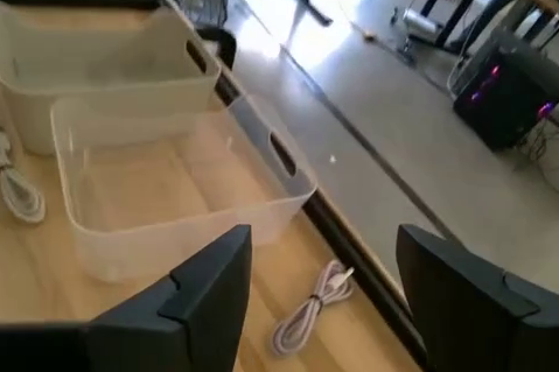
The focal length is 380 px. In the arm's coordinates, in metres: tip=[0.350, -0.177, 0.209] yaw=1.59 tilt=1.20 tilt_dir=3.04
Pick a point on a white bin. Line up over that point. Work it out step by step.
White bin: at (51, 63)
Where the gripper would land: below the picture
Error right in the picture: about -0.232 m
Error up in the picture: about 0.317 m
Picture right, in the arm's axes = (cos(yaw), sin(yaw)) = (cos(1.59), sin(1.59)) = (-0.019, 1.000)
Picture up, in the arm's axes = (-sin(yaw), cos(yaw)) = (-1.000, -0.019)
Move = error right * picture right + error up * picture up = -0.232 * (-0.019, 1.000) + 0.317 * (-1.000, -0.019) = (-0.313, -0.238) m
Goal = tip + move = (0.350, -0.177) + (-0.313, -0.238) = (0.037, -0.415) m
Length of the move = sqrt((-0.313)^2 + (-0.238)^2) = 0.393 m
Lined up before moving (within 0.02 m)? 0.393 >= 0.02, so no
